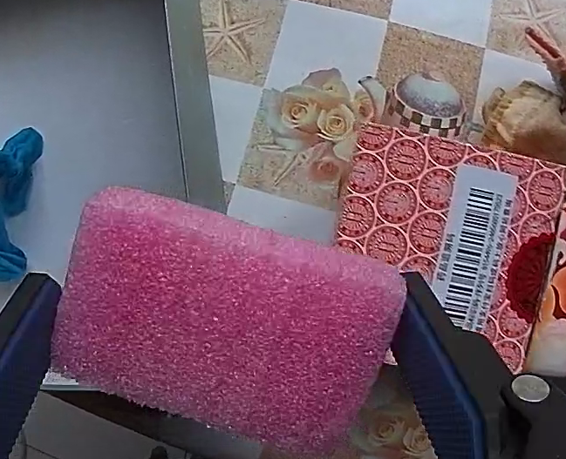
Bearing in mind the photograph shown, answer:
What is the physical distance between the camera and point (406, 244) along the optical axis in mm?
173

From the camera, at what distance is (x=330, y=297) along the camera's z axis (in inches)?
4.22

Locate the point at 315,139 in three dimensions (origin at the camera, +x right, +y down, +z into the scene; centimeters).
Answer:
(2.0, -5.4, 32.5)

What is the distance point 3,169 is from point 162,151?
103 millimetres

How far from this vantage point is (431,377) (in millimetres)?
95

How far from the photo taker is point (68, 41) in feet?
1.095

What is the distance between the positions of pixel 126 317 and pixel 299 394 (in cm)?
3.9

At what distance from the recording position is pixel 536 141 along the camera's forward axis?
260 mm

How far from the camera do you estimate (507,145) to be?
0.895 ft

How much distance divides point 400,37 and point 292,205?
0.125 meters

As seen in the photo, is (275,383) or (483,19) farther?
(483,19)

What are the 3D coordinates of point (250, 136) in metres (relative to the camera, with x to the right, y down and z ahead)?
(-0.020, -0.057, 0.329)

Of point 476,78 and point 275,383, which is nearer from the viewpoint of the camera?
point 275,383

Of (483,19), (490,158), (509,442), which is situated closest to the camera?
(509,442)

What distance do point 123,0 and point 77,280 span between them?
286mm

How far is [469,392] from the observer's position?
83 millimetres

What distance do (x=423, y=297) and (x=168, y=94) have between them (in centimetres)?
26.1

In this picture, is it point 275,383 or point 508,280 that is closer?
point 275,383

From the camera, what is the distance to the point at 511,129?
0.882 feet

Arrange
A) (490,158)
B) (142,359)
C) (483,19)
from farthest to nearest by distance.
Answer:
(483,19) > (490,158) > (142,359)

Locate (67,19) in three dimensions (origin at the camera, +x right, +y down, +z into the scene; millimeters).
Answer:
(-150, -145, 334)

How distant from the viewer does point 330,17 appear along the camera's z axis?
0.322m

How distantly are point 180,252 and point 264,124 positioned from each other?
0.764 feet
